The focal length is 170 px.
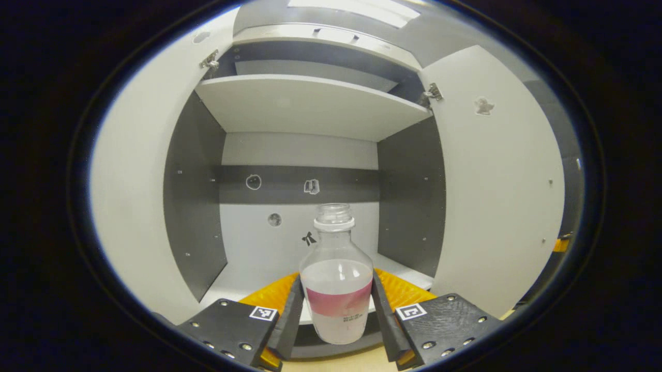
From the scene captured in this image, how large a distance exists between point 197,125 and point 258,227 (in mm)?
342

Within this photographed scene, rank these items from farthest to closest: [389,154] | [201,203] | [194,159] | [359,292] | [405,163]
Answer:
[389,154], [405,163], [201,203], [194,159], [359,292]

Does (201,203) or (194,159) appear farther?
(201,203)

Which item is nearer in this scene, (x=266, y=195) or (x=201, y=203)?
(x=201, y=203)

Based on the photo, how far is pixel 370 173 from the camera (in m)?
0.544

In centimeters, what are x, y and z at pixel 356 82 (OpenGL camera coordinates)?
(7.8, 39.0, -42.6)

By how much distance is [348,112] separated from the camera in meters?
0.363

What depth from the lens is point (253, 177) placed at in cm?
43.3

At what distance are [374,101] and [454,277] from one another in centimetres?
47.1

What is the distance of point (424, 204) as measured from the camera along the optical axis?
1.205ft

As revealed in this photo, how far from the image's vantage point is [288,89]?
0.848 ft

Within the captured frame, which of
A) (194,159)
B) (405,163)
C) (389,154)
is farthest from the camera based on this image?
(389,154)

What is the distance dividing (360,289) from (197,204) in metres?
0.349

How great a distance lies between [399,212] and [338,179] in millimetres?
220

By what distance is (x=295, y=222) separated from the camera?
18.09 inches

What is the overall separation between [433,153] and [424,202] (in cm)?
14.0

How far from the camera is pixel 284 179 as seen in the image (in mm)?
460

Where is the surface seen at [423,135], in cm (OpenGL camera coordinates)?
(23.9, 15.8, -36.1)

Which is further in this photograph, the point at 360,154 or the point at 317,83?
the point at 360,154

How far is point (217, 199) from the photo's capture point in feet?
1.272

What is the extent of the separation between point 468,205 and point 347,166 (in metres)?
0.378

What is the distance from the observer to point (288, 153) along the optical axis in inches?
18.60

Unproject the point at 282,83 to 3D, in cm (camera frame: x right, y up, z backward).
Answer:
(-9.1, 22.1, -23.8)
